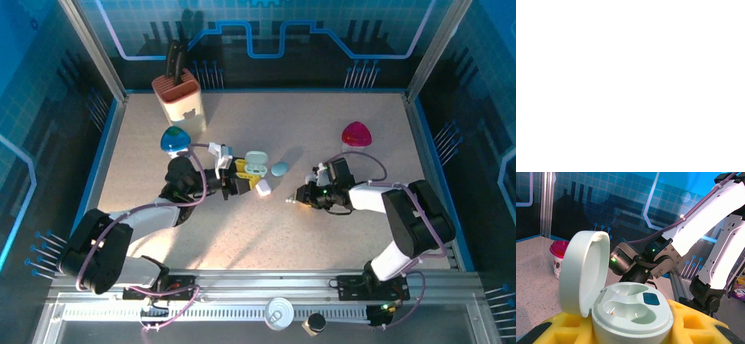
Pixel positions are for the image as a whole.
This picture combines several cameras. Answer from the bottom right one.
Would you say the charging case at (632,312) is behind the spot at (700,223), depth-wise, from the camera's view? no
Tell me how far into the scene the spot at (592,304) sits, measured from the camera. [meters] 0.067 m
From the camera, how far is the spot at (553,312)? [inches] 13.5 in
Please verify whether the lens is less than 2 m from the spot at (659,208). yes
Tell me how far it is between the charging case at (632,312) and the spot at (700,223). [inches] 11.5 in
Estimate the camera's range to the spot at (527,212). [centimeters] 64.0 cm
